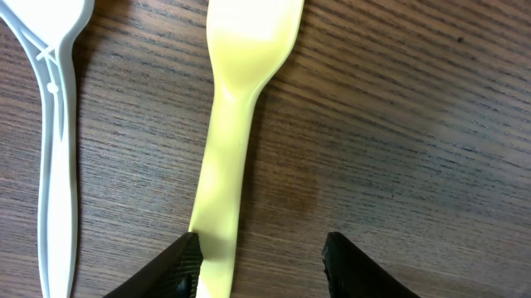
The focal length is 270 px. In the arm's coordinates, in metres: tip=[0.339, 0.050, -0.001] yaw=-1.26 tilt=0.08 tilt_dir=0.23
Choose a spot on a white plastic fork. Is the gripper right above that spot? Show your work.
White plastic fork: pixel (46, 21)
Spot straight below the gripper: (263, 223)
Error right in the picture ≈ -0.056 m
Error up in the picture ≈ 0.071 m
Picture right, in the arm's axes = (cos(yaw), sin(yaw)) = (cos(-1.26), sin(-1.26)) = (0.306, -0.952)
Picture up, in the arm's axes = (-sin(yaw), cos(yaw)) = (0.952, 0.306)
Move = error right · picture right + error up · picture up = -0.056 · (0.306, -0.952) + 0.071 · (0.952, 0.306) = (0.050, 0.075) m
Target = tip + move = (0.339, 0.050) + (0.050, 0.075) = (0.389, 0.125) m
Length of the move = √(0.050² + 0.075²) = 0.090 m
Lined up (within 0.02 m)? 0.090 ≥ 0.02, so no
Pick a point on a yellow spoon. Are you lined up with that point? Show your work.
Yellow spoon: pixel (251, 25)
Spot straight below the gripper: (263, 223)
Error right in the picture ≈ -0.004 m
Error up in the picture ≈ 0.070 m
Picture right, in the arm's axes = (cos(yaw), sin(yaw)) = (cos(-1.26), sin(-1.26)) = (0.306, -0.952)
Picture up, in the arm's axes = (-sin(yaw), cos(yaw)) = (0.952, 0.306)
Move = error right · picture right + error up · picture up = -0.004 · (0.306, -0.952) + 0.070 · (0.952, 0.306) = (0.065, 0.025) m
Target = tip + move = (0.339, 0.050) + (0.065, 0.025) = (0.404, 0.075) m
Length of the move = √(0.065² + 0.025²) = 0.070 m
Lined up (within 0.02 m)? 0.070 ≥ 0.02, so no
